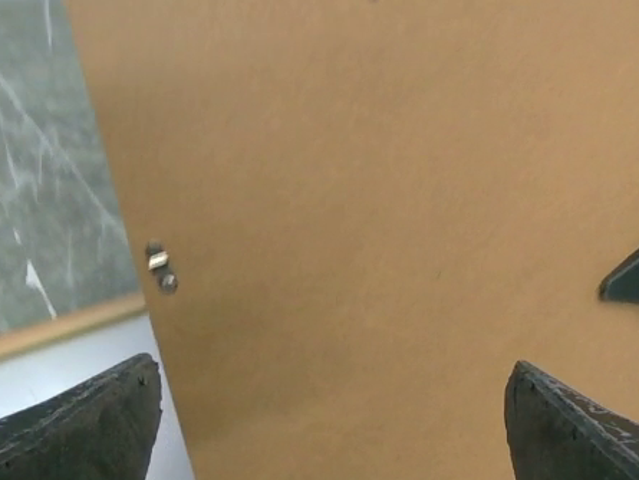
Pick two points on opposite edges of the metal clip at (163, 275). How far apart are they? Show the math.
Real span ~ 2.2 cm
Opposite edges: (151, 243), (170, 294)
Span in pixels = sqrt((170 - 151)**2 + (294 - 243)**2) = 54 px
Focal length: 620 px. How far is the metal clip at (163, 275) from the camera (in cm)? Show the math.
Distance = focal length * real span / span in pixels = 620 * 2.2 / 54 = 25.3 cm
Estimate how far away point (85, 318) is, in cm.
50.5
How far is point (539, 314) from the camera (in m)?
0.345
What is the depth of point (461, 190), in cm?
30.1
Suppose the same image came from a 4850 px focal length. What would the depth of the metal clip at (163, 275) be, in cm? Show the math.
Distance = focal length * real span / span in pixels = 4850 * 2.2 / 54 = 197.6 cm
